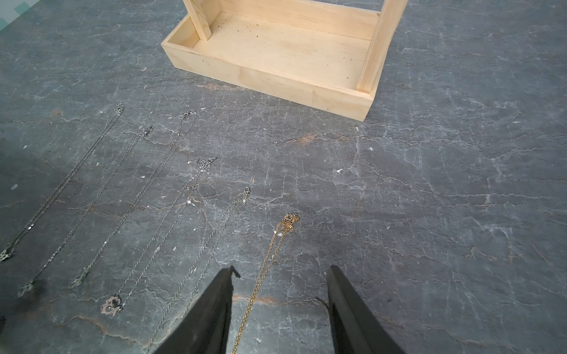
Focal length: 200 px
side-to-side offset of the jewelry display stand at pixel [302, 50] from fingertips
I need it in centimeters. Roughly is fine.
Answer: 3cm right
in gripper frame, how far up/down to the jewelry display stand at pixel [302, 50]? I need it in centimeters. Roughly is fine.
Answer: 11cm up
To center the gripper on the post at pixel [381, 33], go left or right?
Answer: Right
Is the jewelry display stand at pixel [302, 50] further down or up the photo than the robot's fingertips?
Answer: Up
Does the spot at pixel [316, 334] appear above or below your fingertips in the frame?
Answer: Below
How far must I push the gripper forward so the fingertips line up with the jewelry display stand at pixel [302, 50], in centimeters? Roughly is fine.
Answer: 30cm
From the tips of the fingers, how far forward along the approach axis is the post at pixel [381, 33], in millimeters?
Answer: 158mm
